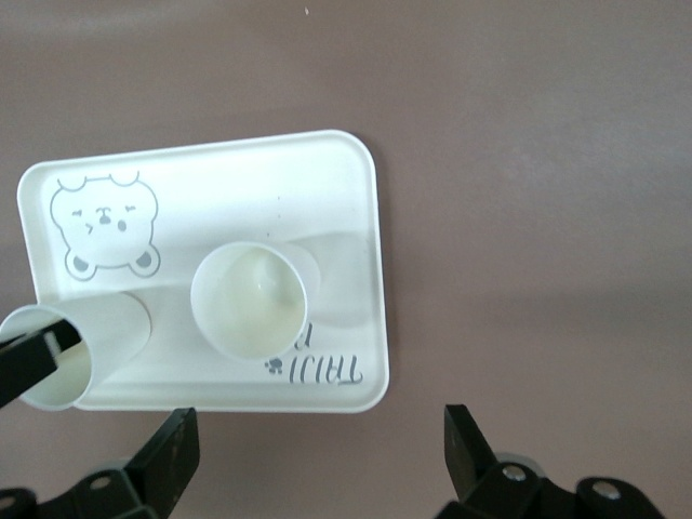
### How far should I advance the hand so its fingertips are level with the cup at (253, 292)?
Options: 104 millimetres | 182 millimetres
182 millimetres

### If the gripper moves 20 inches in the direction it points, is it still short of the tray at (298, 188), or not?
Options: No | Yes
No

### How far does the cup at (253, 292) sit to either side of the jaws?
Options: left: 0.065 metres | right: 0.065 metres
left: 0.065 metres

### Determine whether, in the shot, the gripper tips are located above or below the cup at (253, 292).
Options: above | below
below

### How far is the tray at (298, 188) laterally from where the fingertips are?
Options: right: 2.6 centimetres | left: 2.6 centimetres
left: 2.6 centimetres

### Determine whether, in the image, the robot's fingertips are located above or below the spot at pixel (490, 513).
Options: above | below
above

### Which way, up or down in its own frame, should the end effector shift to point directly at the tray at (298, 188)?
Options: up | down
up

